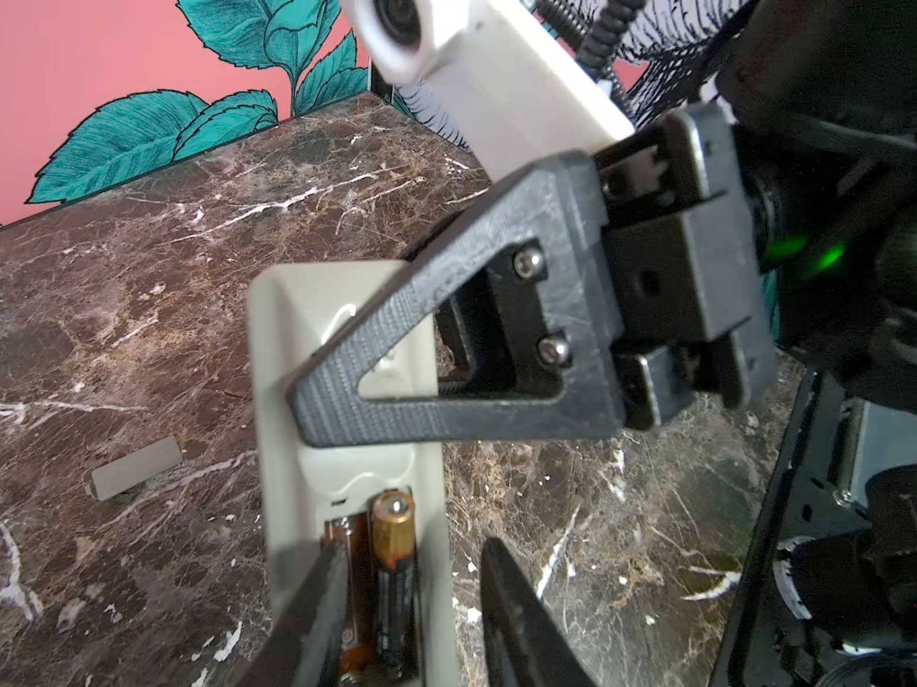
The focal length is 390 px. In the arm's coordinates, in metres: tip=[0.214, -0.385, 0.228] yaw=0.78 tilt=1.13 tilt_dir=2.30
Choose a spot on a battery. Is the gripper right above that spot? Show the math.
Battery: at (392, 511)
Spot straight below the gripper: (406, 561)
Error right in the image ≈ -0.004 m
Error up in the image ≈ 0.009 m
Image right, in the arm's axes = (cos(yaw), sin(yaw)) = (cos(0.78), sin(0.78)) = (0.711, 0.703)
Image up, in the arm's axes = (-sin(yaw), cos(yaw)) = (-0.703, 0.711)
Move = error right * image right + error up * image up = -0.004 * (0.711, 0.703) + 0.009 * (-0.703, 0.711) = (-0.009, 0.004) m
Goal = tip + move = (0.214, -0.385) + (-0.009, 0.004) = (0.205, -0.381) m
Distance to move = sqrt((-0.009)^2 + 0.004^2) = 0.010 m
Lined up (within 0.02 m)? 0.010 < 0.02, so yes
